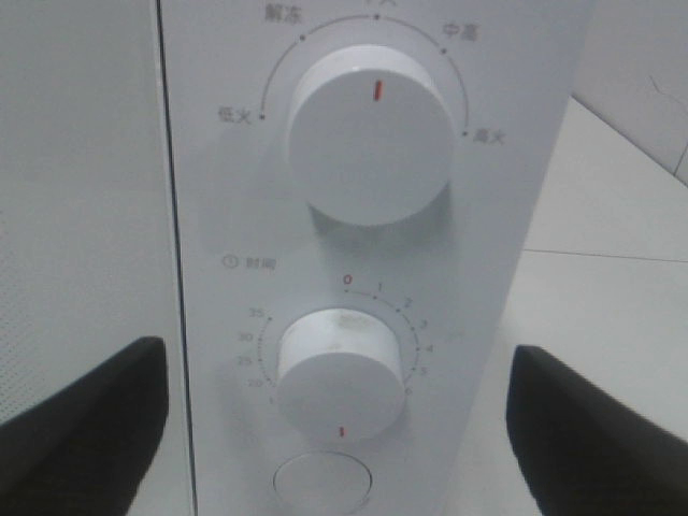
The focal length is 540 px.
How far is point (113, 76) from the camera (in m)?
0.117
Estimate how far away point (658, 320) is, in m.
0.361
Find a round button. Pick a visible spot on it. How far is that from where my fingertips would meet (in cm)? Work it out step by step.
Where the fingertips would meet: pixel (367, 421), depth: about 11.6 cm
Round button: pixel (324, 485), depth: about 19.2 cm
Ahead = object depth - fingertip depth = 19.2 - 11.6 = 7.6 cm
Right of the fingertips: about -1.2 cm
Down from the fingertips: about 4.8 cm
Straight-line distance = sqrt(ahead^2 + right^2 + down^2) = sqrt(7.6^2 + (-1.2)^2 + 4.8^2) = 9.1 cm
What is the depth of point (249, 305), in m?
0.149
